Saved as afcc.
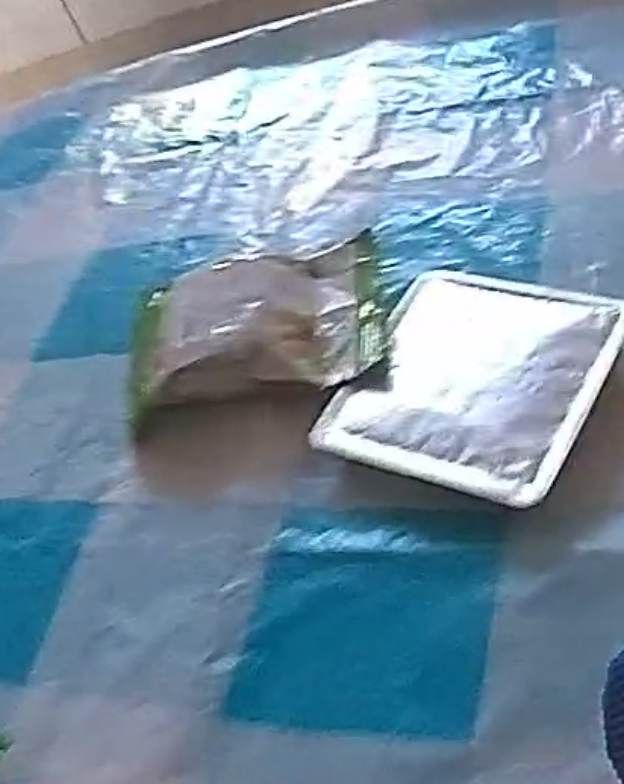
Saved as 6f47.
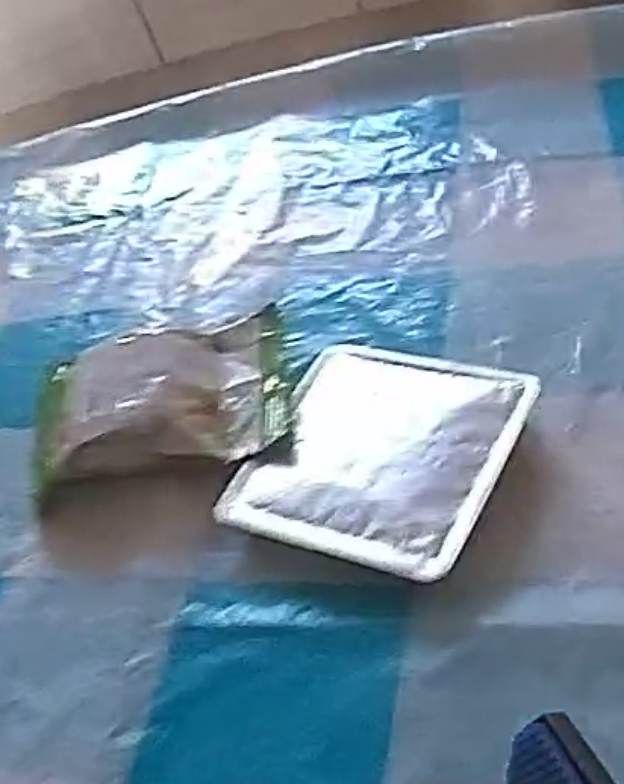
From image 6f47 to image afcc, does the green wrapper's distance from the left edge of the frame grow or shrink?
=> grow
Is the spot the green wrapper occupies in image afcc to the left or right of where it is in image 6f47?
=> right
